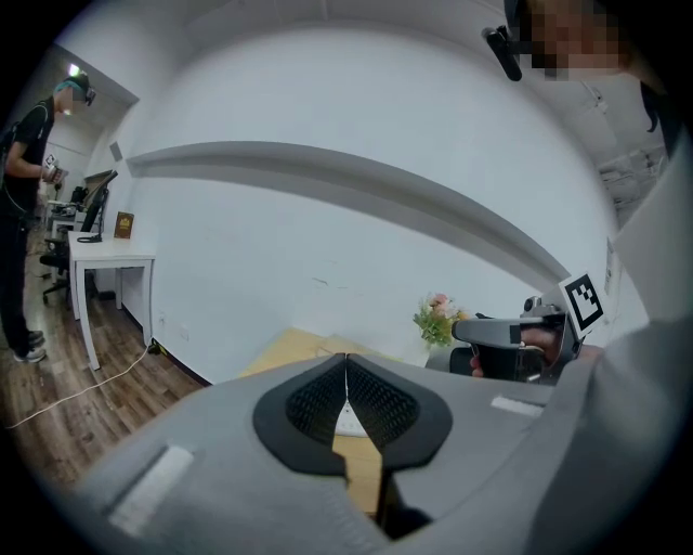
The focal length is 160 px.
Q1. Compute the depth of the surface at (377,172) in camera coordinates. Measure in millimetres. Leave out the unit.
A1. 606

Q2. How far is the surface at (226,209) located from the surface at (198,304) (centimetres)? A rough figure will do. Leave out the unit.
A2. 59

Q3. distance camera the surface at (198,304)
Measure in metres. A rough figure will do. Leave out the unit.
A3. 0.78

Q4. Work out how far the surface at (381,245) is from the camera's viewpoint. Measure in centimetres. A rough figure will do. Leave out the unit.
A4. 71

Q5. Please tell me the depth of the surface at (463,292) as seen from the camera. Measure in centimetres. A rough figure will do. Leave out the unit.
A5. 70

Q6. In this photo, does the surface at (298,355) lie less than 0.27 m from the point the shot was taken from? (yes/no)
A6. No

